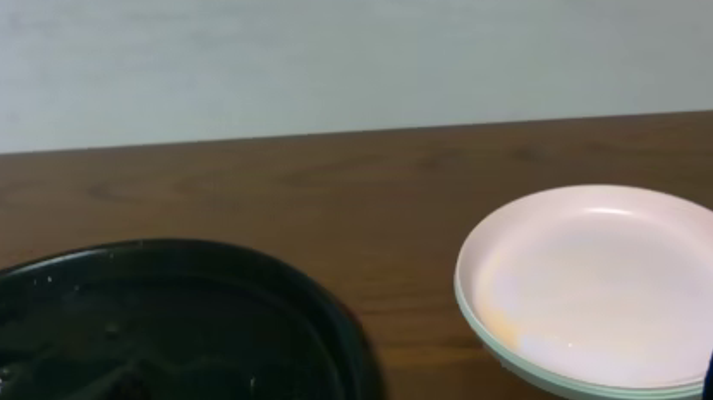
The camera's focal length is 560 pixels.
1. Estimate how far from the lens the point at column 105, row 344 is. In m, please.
Roughly 0.370 metres.
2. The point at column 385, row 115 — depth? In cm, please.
Roughly 60.3 centimetres.
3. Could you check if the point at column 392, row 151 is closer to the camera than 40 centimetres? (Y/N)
N.
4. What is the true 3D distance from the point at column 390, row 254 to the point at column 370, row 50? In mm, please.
Somewhere around 243 millimetres.
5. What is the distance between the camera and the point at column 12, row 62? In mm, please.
About 611 millimetres.
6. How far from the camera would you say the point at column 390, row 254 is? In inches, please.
It's roughly 16.5 inches from the lens.
